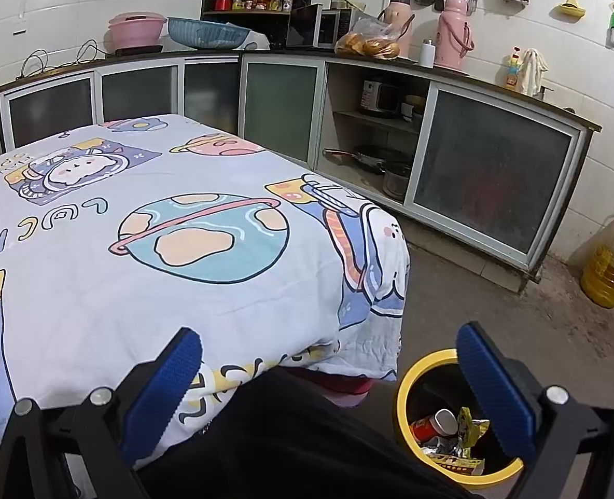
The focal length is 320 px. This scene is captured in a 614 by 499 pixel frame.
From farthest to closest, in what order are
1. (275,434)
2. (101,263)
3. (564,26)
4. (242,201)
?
1. (564,26)
2. (242,201)
3. (101,263)
4. (275,434)

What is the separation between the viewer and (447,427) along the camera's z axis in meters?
0.54

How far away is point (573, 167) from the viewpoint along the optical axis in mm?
766

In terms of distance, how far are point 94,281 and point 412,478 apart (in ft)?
0.93

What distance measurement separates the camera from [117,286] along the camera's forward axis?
0.22m

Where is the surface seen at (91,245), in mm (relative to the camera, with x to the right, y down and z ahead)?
(-209, -3, 258)

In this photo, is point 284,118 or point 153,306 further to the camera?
point 284,118

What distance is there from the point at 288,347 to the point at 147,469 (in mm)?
150

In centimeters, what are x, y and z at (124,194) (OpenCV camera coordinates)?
(-23.4, -6.7, 35.5)

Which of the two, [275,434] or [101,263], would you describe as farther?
[101,263]

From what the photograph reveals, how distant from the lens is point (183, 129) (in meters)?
0.64

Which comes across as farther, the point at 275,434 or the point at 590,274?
the point at 590,274

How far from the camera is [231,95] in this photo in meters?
1.74

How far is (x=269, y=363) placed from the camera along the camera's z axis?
236 millimetres

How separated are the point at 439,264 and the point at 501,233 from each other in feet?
0.97

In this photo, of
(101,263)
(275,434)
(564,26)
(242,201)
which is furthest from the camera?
(564,26)

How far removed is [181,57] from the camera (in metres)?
1.36

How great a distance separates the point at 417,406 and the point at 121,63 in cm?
173.3

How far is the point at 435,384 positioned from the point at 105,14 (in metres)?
2.40

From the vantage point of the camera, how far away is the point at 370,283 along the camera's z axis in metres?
0.37

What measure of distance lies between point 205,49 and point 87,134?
1.26m

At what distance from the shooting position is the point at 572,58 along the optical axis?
35.97 inches

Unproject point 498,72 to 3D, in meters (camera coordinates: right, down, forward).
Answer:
(0.962, -0.903, 1.225)
